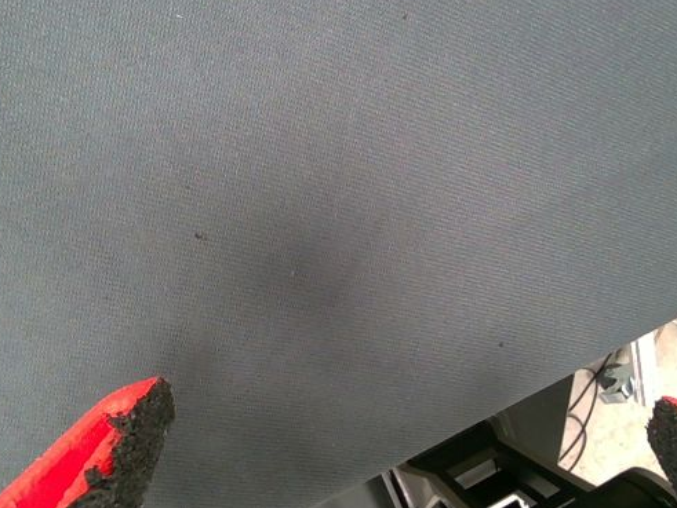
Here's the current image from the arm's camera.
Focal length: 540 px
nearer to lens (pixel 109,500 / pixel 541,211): pixel 109,500
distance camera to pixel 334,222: 6 inches
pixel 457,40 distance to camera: 6 inches
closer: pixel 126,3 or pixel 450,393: pixel 126,3
